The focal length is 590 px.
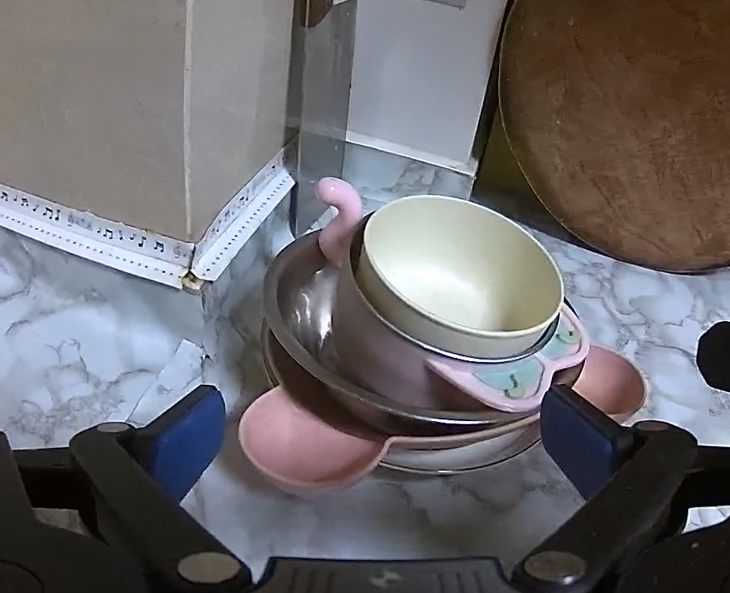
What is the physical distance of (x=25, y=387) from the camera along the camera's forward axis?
0.347 metres

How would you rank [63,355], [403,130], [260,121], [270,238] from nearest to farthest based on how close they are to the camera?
[63,355] < [260,121] < [270,238] < [403,130]

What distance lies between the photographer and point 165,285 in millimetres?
368

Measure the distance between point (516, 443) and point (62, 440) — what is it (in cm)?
27.2

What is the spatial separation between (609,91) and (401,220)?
0.253 metres

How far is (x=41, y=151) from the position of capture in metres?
0.357

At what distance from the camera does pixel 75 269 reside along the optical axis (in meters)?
0.392

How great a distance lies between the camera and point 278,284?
340mm

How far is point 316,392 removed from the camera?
1.018 feet

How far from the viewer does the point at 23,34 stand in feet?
0.989

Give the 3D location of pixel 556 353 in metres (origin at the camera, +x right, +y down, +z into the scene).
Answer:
(0.102, 0.032, 0.307)

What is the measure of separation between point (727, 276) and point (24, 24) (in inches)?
27.40

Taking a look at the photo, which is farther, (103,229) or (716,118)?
(716,118)

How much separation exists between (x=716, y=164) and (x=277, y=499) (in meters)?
0.464

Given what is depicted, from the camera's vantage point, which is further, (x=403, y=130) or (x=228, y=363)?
(x=403, y=130)

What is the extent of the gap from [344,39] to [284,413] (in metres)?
0.310

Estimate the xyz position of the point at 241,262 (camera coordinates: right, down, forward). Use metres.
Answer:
(-0.090, -0.024, 0.426)

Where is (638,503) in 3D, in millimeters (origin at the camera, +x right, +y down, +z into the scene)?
(38, 29, 73)

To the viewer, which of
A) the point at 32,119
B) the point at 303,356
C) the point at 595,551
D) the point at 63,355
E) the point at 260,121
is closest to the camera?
the point at 595,551

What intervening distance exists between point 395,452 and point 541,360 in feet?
0.297

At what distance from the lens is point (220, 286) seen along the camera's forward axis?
39.7 cm

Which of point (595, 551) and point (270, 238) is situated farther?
point (270, 238)

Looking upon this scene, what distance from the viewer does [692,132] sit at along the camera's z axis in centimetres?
45.7
